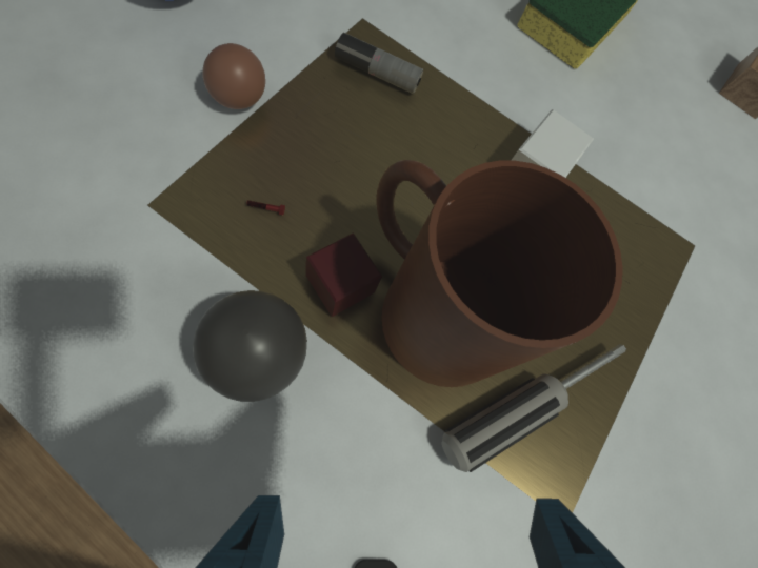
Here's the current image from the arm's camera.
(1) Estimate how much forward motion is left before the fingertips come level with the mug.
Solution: The along-axis distance from the fingertips to the mug works out to 18.9 cm.
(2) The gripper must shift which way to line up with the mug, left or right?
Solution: From the hand's current position, the mug is to the right.
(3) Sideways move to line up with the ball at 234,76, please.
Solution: In the left-right direction, the ball at 234,76 is displaced from the claw by 10.0 cm left.
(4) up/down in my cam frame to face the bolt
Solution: In the wrist camera frame, the gripper points at the bolt by going up.
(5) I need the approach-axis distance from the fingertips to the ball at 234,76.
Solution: Moving straight along its axis, the tool tip reaches the level of the ball at 234,76 after 24.0 cm.
